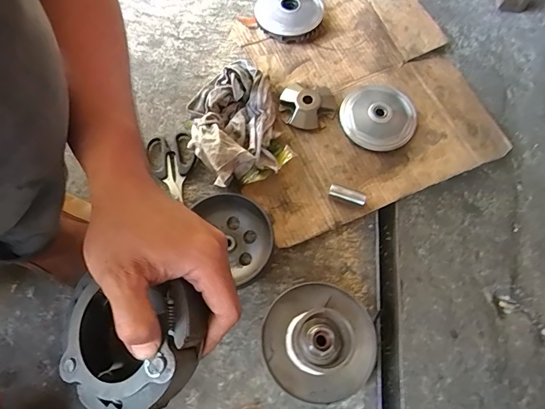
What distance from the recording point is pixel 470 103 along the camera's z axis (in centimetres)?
59.8

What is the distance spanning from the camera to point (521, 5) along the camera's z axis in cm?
71.9

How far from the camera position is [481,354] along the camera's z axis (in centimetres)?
47.6

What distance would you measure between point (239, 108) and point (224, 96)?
0.03 meters

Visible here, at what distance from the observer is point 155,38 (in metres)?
0.64

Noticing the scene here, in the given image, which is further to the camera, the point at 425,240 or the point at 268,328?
the point at 425,240

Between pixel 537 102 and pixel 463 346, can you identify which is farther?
pixel 537 102

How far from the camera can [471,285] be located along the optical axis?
510 millimetres

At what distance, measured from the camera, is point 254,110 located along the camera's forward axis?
1.776 feet

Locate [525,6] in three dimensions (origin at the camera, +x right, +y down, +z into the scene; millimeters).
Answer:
(506, -395, 728)

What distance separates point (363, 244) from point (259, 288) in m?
0.16

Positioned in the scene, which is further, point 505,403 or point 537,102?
point 537,102

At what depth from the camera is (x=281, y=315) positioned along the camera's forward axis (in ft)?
1.48

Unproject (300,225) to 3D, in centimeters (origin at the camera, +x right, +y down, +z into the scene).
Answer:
(4.0, 3.0, 51.2)

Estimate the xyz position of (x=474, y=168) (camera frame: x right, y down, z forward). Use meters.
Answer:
(0.309, -0.056, 0.557)

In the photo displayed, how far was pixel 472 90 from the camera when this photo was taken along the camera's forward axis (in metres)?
0.62

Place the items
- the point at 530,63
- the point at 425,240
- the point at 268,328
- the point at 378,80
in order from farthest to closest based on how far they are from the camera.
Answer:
the point at 530,63
the point at 378,80
the point at 425,240
the point at 268,328

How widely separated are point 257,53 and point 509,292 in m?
0.55

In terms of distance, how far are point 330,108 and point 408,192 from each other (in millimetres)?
174

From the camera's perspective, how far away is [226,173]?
474 millimetres

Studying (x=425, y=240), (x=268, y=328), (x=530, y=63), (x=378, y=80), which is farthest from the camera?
(x=530, y=63)

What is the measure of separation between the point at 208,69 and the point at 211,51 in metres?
0.04

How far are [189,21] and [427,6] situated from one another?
1.433 feet
